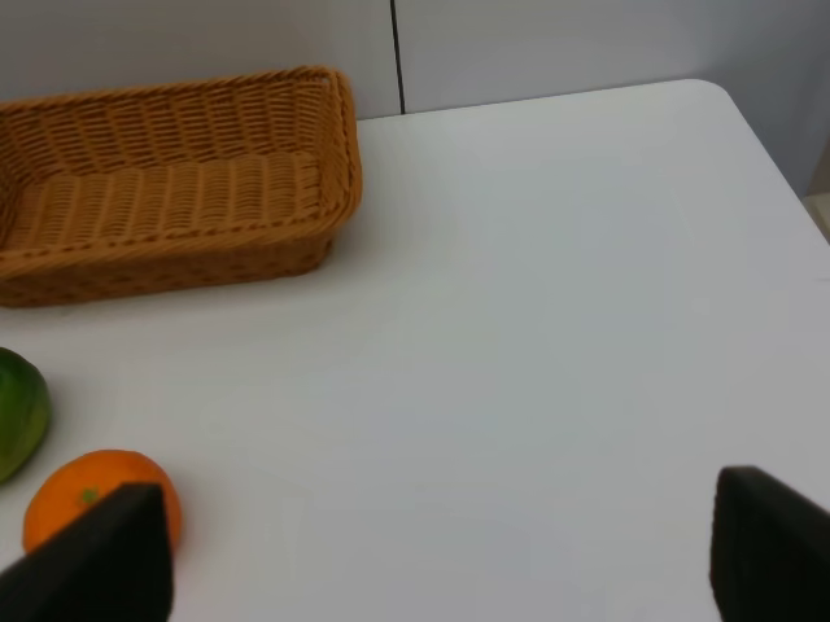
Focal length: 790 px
1. With respect to the gripper, is the orange located on the left or on the right?
left
2. How far must I push the gripper forward so the fingertips line up with the green fruit? In cm, please. A rough figure will do.
29
3. From the wrist camera, does the green fruit show up left or right of the gripper?
left
4. how far ahead of the gripper tips is the orange along its axis
In cm, please. A rough figure will do.
22
